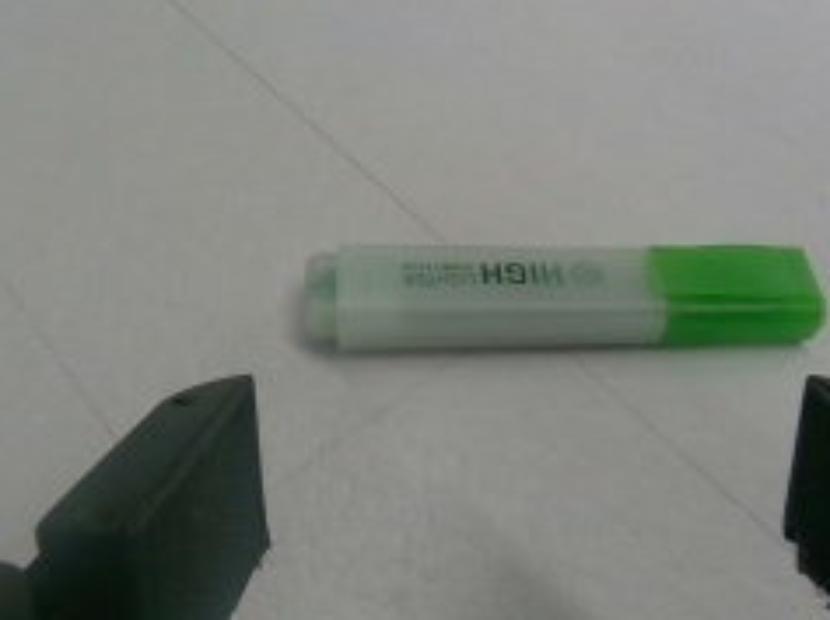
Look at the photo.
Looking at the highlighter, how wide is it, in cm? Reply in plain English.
The highlighter has a width of 2.3 cm.

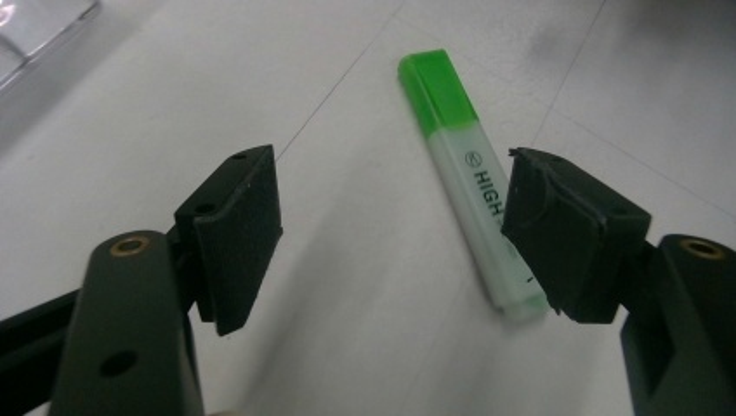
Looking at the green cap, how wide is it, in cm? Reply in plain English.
The green cap has a width of 2.3 cm.

